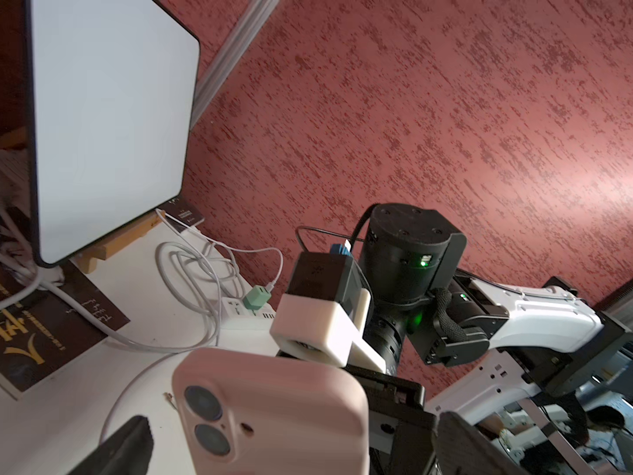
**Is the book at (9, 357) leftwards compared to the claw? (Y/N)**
Y.

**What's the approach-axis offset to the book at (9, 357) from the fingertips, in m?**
0.15

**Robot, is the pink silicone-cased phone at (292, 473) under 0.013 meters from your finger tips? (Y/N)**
N.

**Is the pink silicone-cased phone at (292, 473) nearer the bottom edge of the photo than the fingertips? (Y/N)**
Y.

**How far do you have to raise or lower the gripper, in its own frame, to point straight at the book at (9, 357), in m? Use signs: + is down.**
0.12

